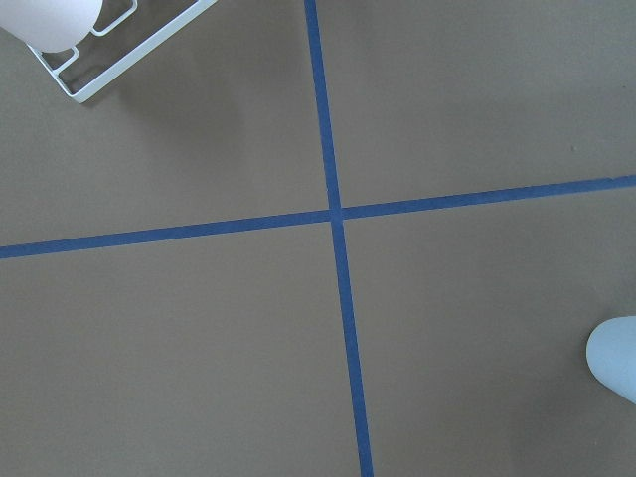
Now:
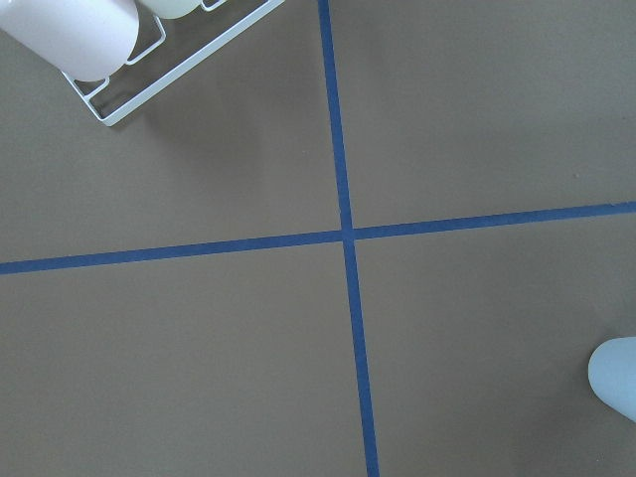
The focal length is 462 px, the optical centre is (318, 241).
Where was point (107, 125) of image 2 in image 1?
[78, 102]
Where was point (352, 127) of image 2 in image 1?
[339, 100]
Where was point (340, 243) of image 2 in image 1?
[328, 224]
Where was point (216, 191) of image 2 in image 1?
[196, 170]
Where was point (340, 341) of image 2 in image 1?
[329, 325]
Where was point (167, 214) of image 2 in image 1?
[145, 195]
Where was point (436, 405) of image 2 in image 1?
[430, 390]
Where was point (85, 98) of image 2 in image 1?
[54, 73]
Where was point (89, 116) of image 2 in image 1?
[59, 92]
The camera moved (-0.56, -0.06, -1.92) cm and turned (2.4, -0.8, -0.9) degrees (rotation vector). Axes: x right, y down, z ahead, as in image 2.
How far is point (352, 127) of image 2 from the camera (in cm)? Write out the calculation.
Same point in image 1: (339, 100)
Lens distortion: small
Without the rotation = (339, 100) rotated by (-2.4, 0.8, 0.9) degrees = (347, 121)
Disparity in y = 121 - 127 = -6 px, too small to triangulate
Estimated depth ~ 41.5 cm
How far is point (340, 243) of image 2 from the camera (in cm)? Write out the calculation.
Same point in image 1: (328, 224)
Lens distortion: small
Without the rotation = (328, 224) rotated by (-2.4, 0.8, 0.9) degrees = (335, 244)
Disparity in x = 335 - 340 = -5 px, too small to triangulate
Estimated depth ~ 40.3 cm
